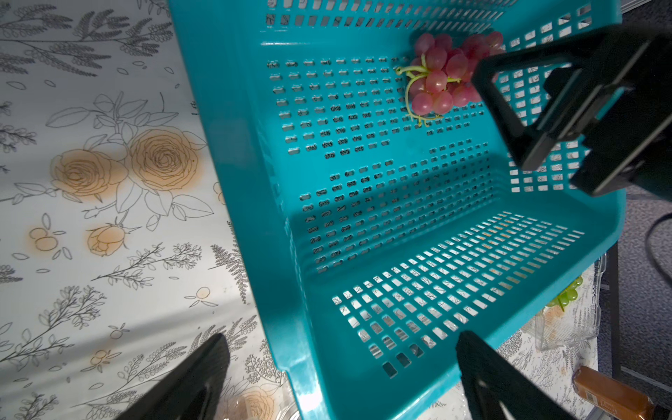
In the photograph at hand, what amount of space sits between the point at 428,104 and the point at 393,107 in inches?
1.30

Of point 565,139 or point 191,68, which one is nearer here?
point 191,68

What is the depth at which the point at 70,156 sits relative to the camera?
139 millimetres

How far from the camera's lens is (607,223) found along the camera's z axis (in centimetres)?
23.0

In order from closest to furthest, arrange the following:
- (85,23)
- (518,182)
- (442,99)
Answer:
(85,23)
(442,99)
(518,182)

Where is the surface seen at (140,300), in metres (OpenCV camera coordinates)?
(-0.132, 0.057, 0.157)

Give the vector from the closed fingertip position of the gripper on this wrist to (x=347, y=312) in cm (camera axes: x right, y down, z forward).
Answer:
(0.5, 2.0, 7.5)

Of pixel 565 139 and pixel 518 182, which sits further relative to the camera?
pixel 518 182

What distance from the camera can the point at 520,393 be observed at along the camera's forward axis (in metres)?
0.064

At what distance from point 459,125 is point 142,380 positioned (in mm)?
355

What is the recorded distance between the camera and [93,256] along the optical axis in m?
0.146

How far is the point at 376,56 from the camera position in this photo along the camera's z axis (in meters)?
0.219

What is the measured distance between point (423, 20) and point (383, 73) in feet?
0.161

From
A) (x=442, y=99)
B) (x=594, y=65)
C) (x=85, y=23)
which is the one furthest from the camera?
(x=442, y=99)

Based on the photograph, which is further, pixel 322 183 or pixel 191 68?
pixel 322 183

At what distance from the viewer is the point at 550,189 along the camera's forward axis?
0.269 metres

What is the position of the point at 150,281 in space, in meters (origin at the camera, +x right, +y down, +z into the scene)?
(-0.127, 0.046, 0.159)

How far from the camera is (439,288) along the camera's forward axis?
0.180 meters

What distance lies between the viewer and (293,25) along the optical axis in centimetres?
16.7

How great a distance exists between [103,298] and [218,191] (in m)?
0.092

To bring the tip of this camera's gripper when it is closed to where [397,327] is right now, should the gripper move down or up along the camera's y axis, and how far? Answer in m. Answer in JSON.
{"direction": "down", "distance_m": 0.021}

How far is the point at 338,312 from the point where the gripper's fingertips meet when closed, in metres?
0.078

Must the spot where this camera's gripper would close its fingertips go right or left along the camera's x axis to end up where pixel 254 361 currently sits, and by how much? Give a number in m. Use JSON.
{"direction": "left", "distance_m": 0.069}

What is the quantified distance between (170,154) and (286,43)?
0.115m

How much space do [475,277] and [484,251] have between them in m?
0.047

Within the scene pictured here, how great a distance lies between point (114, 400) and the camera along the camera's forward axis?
154mm

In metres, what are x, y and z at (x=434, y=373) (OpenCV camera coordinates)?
(0.052, 0.083, 0.127)
